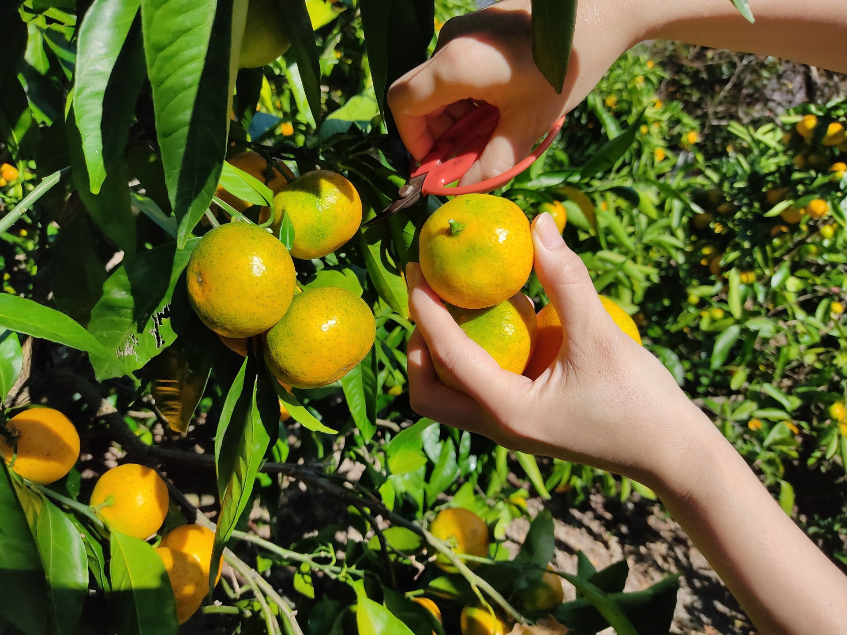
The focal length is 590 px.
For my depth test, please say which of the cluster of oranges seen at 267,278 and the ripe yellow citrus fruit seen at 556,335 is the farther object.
the ripe yellow citrus fruit
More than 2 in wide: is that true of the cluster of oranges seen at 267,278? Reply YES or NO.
YES
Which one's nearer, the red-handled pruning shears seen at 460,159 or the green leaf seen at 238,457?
the green leaf
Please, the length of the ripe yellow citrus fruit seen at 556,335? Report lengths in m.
roughly 0.064 m
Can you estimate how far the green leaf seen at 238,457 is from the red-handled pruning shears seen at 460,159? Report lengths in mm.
roughly 188 mm
